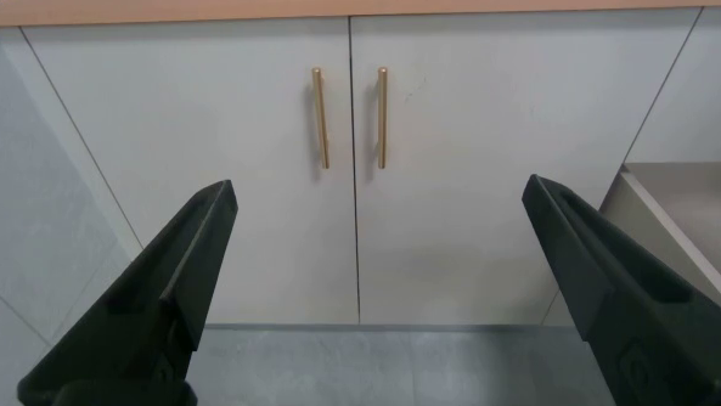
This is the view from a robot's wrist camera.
### camera to the spot at column 268, row 393 distance pls
(in cm) No need to be exact.
83 centimeters

### Which is the closer of the two, the spot at column 182, row 29 or the spot at column 432, row 179?
The spot at column 182, row 29

### At what distance from the camera does the spot at column 147, row 193 appear? (in cm) No need to be exact.
60 centimeters

